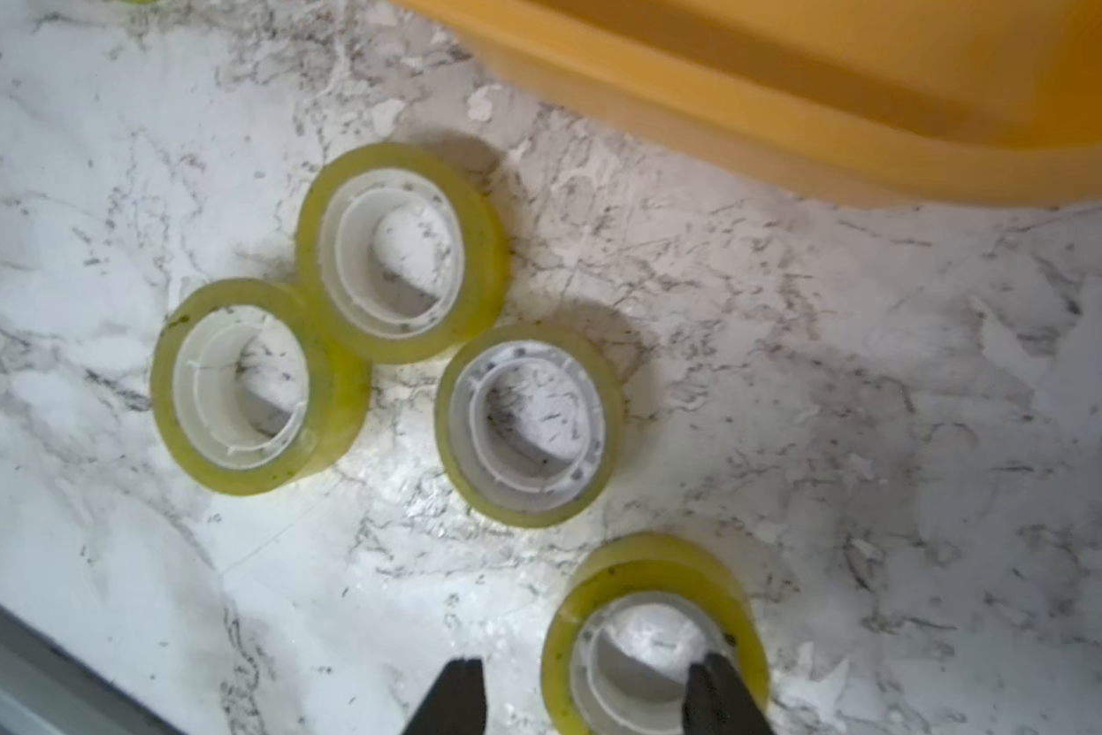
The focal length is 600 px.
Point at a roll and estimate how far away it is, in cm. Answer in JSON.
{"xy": [244, 447], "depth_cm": 14.7}
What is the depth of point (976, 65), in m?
0.130
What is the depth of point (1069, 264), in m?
0.131
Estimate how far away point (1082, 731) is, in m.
0.133
